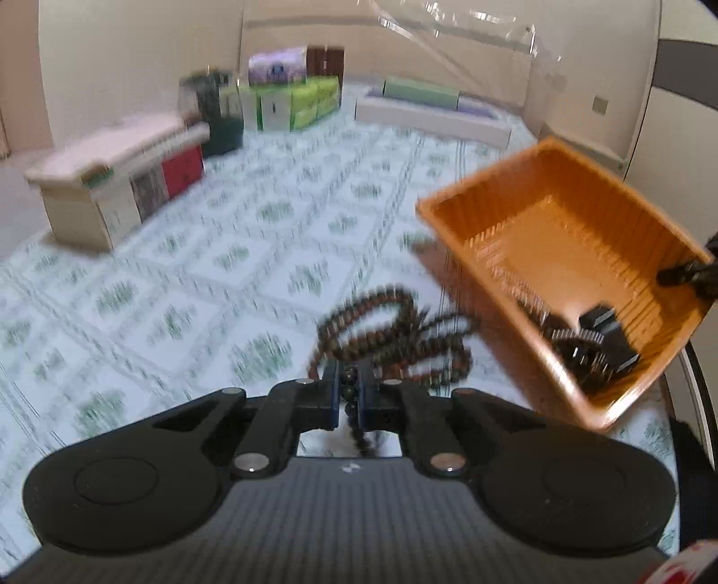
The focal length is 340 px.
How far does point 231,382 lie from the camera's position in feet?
0.713

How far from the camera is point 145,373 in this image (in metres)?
0.213

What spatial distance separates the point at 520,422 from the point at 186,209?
43.8cm

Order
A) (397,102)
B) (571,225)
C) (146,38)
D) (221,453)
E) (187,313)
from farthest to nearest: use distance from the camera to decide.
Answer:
(146,38) → (397,102) → (571,225) → (187,313) → (221,453)

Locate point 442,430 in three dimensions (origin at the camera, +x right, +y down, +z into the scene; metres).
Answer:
(0.021, 0.034, 0.072)

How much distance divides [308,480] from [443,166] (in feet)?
1.867

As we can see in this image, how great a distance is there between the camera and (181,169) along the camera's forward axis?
0.427m

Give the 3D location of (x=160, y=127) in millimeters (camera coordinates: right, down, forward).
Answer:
(-265, -220, 373)

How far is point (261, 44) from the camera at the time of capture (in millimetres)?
1488

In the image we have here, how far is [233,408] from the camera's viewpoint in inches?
3.19

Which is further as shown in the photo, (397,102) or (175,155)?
(397,102)

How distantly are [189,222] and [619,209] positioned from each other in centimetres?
48.9

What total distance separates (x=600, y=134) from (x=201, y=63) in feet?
7.045

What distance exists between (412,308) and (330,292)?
0.237 ft

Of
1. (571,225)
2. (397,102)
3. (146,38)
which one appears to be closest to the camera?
(571,225)

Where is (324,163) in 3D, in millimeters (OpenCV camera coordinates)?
(-42, -194, 508)

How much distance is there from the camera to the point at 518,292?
295mm

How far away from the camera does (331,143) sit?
1.889ft

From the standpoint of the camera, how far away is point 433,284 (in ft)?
1.013

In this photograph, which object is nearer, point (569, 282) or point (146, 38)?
point (569, 282)

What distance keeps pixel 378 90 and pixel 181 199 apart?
0.650 metres

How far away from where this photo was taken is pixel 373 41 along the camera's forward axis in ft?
4.440

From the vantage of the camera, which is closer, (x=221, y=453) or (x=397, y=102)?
(x=221, y=453)
